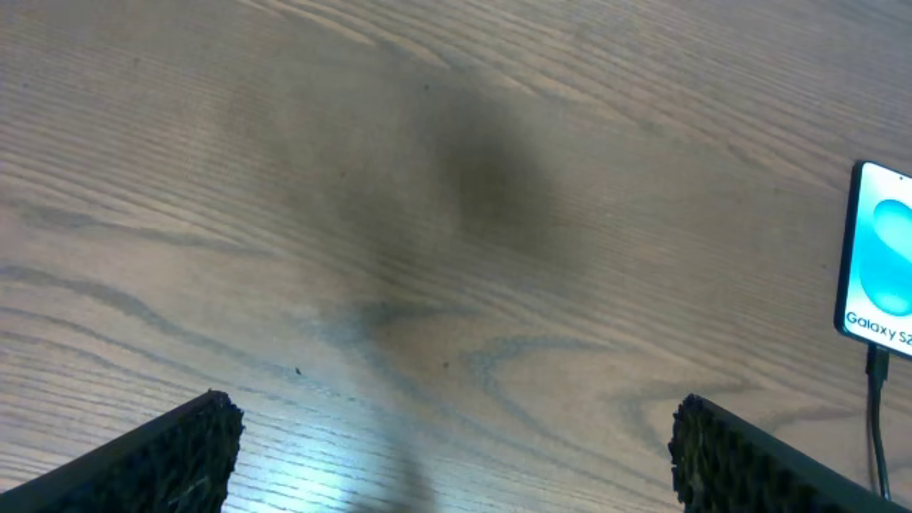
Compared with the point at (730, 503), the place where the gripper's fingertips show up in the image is higher.
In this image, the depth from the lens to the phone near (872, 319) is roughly 360 mm.
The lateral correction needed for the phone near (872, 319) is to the right.
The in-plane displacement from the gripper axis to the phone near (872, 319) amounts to 325 mm right and 131 mm down.
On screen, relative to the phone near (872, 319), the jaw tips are lower.
